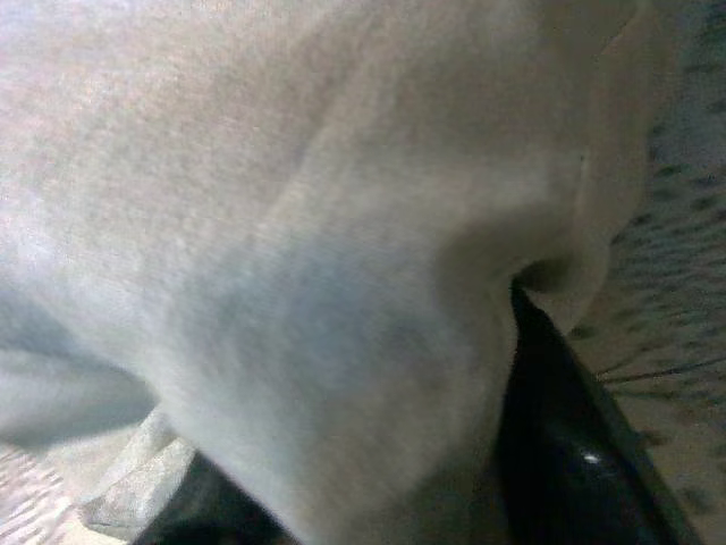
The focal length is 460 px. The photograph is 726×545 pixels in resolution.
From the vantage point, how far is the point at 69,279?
0.06m

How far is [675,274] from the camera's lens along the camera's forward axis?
150 mm

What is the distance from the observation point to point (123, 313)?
0.06 meters

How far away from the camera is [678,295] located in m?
0.15

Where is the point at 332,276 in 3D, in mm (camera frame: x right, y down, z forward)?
(-3, 1, 54)

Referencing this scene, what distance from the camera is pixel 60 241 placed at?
2.38 inches

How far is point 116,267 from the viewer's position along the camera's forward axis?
57 mm

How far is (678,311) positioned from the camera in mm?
147

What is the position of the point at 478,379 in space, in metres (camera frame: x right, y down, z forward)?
(0.015, 0.014, 0.058)

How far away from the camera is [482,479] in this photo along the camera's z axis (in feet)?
0.20

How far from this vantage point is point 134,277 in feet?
0.19
